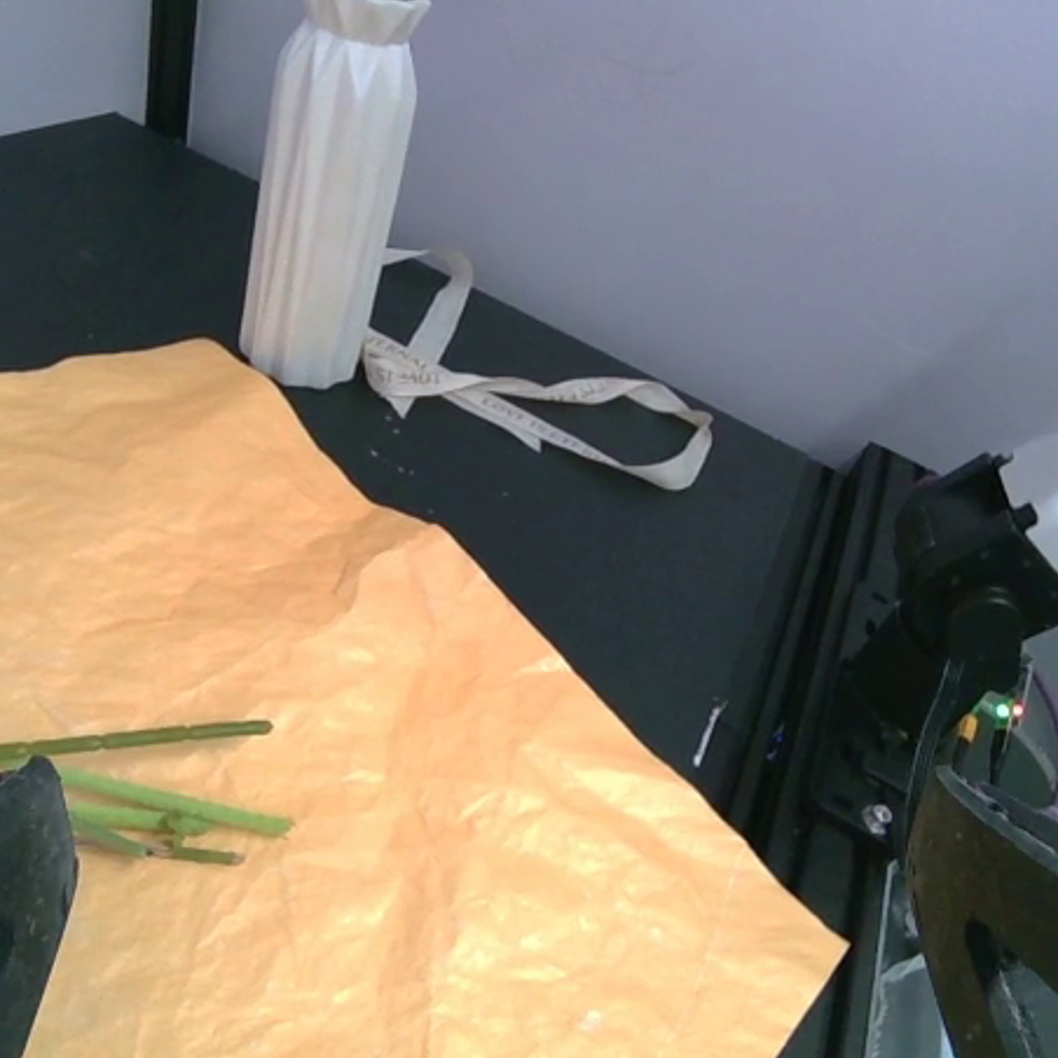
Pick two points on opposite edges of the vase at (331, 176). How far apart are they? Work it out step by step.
True size ≈ 7.9 cm
Endpoints: (262, 166), (399, 186)
Apparent size = √((399 − 262)² + (186 − 166)²) = 138 px
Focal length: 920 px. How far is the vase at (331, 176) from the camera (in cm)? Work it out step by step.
Distance = focal length × true size / apparent size = 920 × 7.9 / 138 = 52.7 cm
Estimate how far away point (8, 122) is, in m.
0.753
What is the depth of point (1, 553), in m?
0.431
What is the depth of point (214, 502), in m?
0.498
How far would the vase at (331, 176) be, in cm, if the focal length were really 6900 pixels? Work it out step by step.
Distance = focal length × true size / apparent size = 6900 × 7.9 / 138 = 395.0 cm
